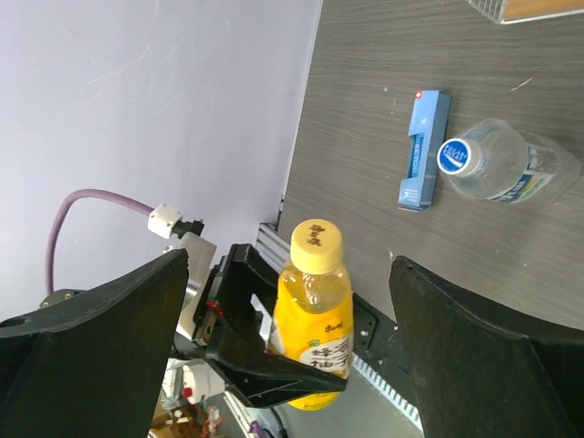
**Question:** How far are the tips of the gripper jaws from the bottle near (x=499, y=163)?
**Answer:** 22.8 cm.

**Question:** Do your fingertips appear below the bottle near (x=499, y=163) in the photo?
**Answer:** Yes.

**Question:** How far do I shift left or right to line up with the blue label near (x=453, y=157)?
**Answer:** 13.0 cm to the right.

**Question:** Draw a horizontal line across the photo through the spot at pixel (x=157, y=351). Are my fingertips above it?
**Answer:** Yes.

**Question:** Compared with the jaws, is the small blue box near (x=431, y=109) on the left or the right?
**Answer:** Right.

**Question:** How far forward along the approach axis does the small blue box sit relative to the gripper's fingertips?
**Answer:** 34.1 cm.

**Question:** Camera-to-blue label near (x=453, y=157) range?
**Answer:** 28.6 cm.

